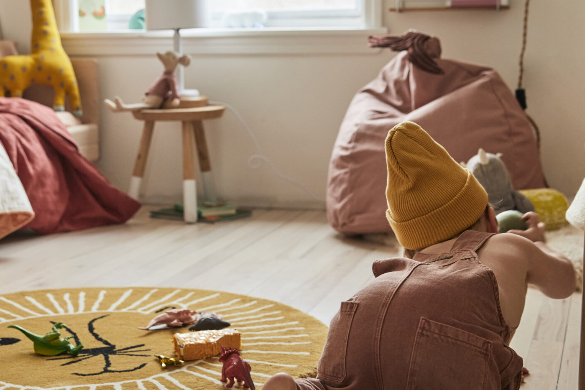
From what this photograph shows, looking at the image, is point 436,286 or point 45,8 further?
point 45,8

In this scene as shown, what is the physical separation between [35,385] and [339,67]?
7.45ft

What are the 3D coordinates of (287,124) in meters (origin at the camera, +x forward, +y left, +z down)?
(3.72, 0.02, -0.29)

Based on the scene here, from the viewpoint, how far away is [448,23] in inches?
138

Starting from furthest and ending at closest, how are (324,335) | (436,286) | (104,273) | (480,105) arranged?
1. (480,105)
2. (104,273)
3. (324,335)
4. (436,286)

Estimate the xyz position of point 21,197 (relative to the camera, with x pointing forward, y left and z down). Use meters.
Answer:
(2.80, 0.87, 0.01)

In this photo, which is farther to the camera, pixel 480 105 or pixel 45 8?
pixel 45 8

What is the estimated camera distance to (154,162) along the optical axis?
3919 millimetres

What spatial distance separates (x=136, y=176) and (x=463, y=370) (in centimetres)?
253

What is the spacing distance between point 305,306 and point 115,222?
1394mm

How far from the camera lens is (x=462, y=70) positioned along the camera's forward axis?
3228 millimetres

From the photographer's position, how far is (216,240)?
3.07 m

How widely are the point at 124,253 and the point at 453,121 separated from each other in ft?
3.85

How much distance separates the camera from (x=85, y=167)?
3.33 meters

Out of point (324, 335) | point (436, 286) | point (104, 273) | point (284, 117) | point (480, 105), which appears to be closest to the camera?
point (436, 286)

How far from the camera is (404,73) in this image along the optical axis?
10.7 feet

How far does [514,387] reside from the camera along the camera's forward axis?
132 cm

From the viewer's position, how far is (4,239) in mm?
3105

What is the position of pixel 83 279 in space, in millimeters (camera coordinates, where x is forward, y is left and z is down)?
(2507, 597, 240)

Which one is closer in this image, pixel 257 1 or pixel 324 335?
pixel 324 335

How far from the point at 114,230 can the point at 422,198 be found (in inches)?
83.5

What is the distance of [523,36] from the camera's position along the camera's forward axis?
342cm

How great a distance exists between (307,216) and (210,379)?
193 cm
